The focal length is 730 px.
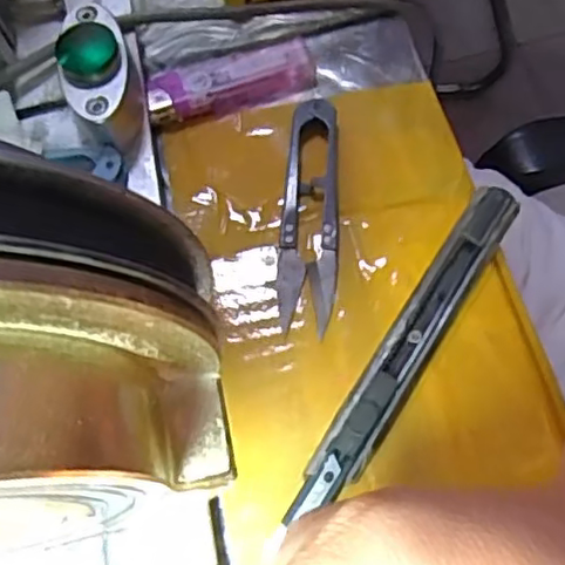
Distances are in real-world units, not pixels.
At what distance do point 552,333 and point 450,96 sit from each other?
91.4cm

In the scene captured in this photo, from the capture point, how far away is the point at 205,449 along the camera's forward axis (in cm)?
13.6

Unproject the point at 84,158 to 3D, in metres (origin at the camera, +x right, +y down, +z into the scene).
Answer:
(-0.077, -0.049, 0.288)

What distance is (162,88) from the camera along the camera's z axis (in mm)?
317

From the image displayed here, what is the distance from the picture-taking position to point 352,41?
1.103 ft

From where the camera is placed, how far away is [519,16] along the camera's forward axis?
1.263 m

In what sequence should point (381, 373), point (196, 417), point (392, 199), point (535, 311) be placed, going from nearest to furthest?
point (196, 417), point (381, 373), point (392, 199), point (535, 311)

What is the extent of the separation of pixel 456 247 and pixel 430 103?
8.1 cm

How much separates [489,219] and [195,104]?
135mm

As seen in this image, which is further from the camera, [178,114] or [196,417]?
[178,114]

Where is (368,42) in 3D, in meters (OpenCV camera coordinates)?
(0.041, -0.112, 0.336)

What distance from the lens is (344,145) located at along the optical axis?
0.312 metres

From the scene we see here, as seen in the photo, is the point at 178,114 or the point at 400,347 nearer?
the point at 400,347

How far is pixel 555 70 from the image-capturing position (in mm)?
1249

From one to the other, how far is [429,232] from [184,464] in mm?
187

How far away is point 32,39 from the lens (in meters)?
0.321

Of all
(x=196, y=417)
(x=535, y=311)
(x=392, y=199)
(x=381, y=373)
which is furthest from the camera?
(x=535, y=311)

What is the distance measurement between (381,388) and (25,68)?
197 millimetres

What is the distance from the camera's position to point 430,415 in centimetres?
26.2

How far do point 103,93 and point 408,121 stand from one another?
0.132m

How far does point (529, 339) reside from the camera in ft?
0.918

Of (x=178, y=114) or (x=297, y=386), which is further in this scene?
(x=178, y=114)

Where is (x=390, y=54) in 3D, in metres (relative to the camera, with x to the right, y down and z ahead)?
(0.051, -0.107, 0.334)
